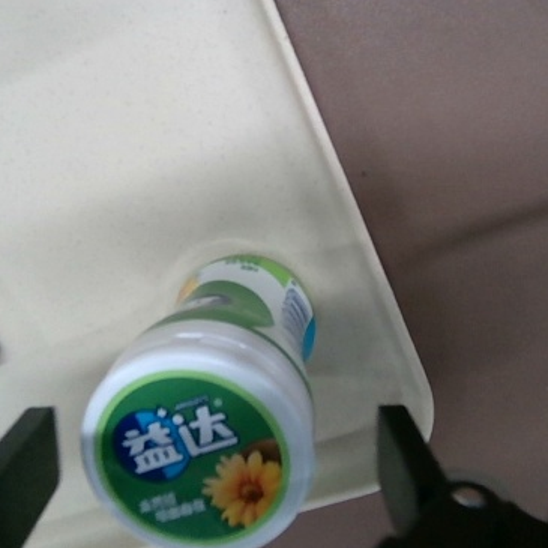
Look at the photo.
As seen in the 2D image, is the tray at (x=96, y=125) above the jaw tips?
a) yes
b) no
a)
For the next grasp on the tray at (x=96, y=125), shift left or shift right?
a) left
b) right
a)
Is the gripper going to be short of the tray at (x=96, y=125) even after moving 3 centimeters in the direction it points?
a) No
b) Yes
b)
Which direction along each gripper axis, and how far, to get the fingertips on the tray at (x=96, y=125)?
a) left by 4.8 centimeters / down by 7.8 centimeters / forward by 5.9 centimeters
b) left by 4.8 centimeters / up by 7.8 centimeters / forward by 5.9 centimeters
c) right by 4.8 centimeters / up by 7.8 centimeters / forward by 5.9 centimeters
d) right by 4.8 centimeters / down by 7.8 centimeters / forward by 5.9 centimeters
b)
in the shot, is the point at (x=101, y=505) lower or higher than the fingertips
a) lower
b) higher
a)
